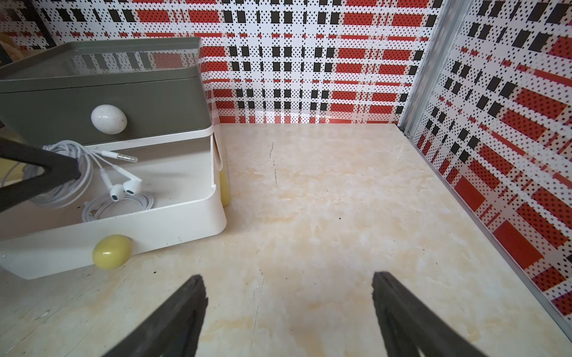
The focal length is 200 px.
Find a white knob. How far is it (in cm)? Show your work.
Location: (108, 117)
Edge pixels: (98, 129), (119, 108)
Span in pixels = √((119 − 98)² + (129 − 108)²) = 30 px
Real span ≈ 2.9 cm
Distance from the camera = focal length × real span / span in pixels = 200 × 2.9 / 30 = 19.3 cm
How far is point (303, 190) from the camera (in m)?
0.40
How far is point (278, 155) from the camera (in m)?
0.48
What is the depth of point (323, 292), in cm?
26.3
